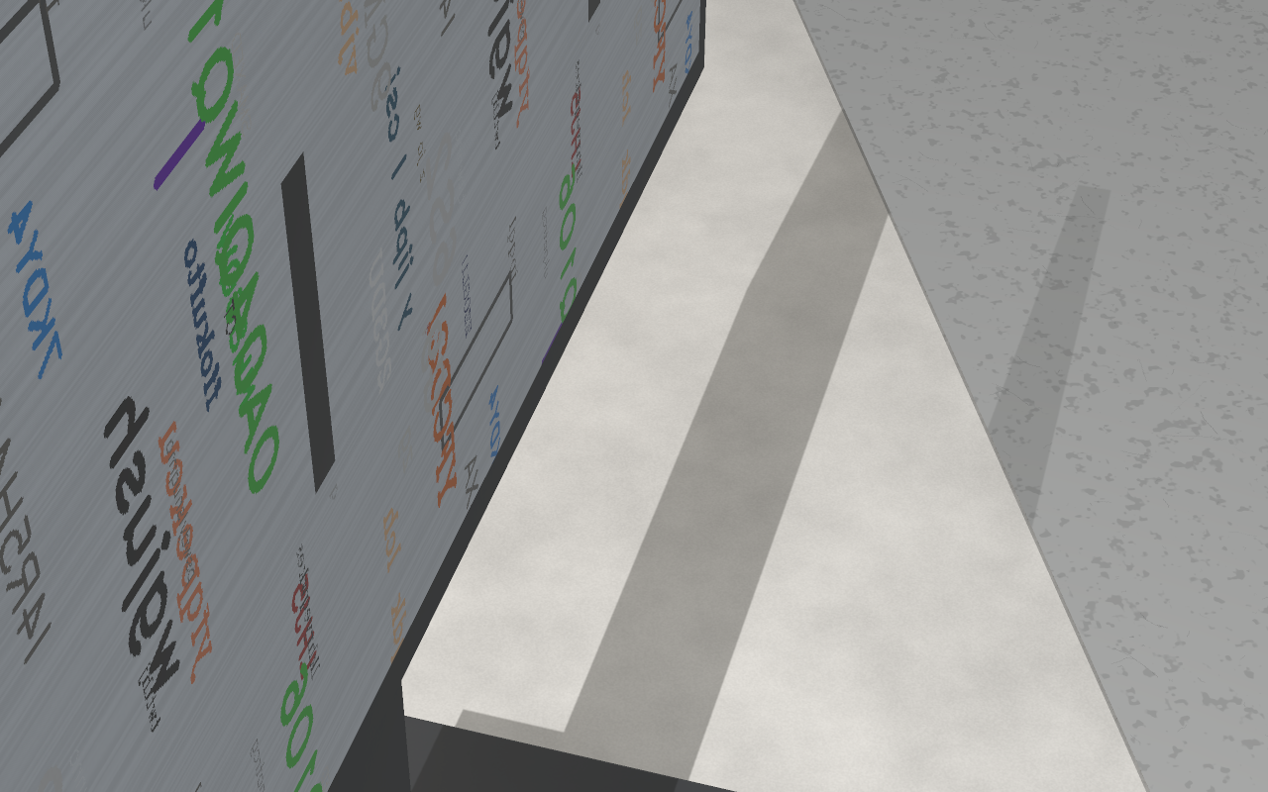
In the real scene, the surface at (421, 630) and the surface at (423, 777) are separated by 16 centimetres, point to point.
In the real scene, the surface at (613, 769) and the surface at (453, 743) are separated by 5 centimetres, point to point.
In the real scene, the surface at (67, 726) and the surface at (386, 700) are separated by 16 centimetres, point to point.
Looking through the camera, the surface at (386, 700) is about 49 centimetres away.
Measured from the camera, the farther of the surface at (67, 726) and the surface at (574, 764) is the surface at (574, 764).
